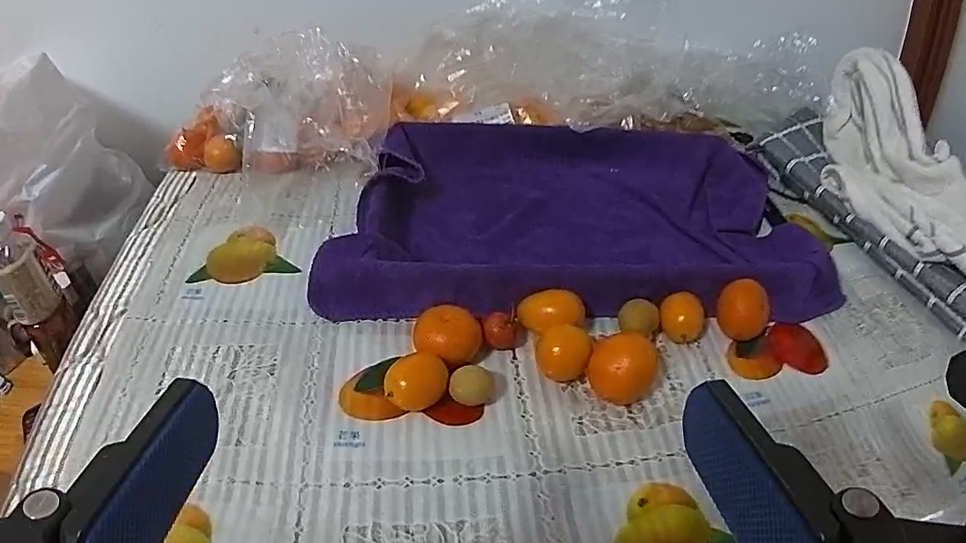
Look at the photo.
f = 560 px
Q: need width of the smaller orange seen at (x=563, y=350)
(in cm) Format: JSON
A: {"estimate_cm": 3.3}
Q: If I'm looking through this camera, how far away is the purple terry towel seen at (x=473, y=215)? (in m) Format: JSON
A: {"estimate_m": 0.450}
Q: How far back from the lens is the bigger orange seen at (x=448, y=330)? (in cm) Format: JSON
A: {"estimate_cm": 31.9}
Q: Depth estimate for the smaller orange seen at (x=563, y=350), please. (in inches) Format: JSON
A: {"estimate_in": 12.1}
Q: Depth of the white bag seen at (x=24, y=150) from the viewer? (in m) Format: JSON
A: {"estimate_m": 0.431}
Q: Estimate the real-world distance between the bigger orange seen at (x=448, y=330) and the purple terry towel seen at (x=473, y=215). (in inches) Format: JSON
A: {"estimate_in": 5.9}
